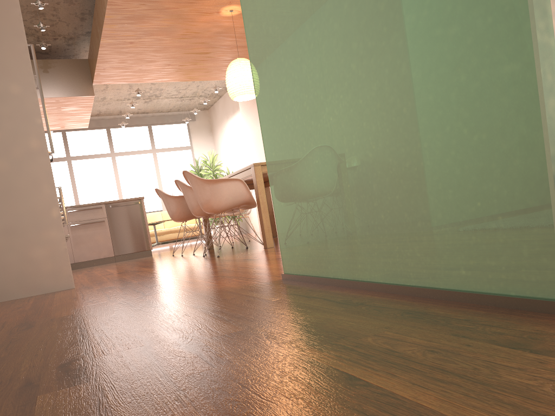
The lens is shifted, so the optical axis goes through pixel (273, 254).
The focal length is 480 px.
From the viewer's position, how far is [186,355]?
1.11 meters

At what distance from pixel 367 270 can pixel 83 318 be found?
3.82 feet

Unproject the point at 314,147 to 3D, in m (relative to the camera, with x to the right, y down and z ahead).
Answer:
(0.15, -0.38, 1.71)

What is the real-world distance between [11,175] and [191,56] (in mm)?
4345

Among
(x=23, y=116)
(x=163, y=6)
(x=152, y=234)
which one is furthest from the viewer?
(x=152, y=234)

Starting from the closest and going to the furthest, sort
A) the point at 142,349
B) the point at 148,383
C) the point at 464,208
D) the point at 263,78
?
the point at 148,383
the point at 464,208
the point at 142,349
the point at 263,78

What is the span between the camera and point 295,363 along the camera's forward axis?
0.91 meters

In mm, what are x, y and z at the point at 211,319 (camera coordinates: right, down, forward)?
(-195, 203, 1483)

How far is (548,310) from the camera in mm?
973

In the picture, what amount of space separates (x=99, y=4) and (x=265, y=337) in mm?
5686

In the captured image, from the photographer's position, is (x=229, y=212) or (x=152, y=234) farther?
(x=152, y=234)

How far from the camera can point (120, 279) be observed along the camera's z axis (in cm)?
369

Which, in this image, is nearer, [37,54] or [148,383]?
[148,383]

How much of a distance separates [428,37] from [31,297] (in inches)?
122

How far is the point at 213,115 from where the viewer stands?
12.5 metres

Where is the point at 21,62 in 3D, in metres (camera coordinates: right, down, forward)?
(-1.79, -1.36, 3.40)

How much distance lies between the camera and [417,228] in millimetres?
1297

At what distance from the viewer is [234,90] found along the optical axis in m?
5.63

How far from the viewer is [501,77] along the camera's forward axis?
38.7 inches

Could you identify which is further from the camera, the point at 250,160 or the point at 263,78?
the point at 250,160

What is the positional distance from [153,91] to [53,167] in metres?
3.13

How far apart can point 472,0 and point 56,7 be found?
6.65 metres

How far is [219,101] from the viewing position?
11915 mm
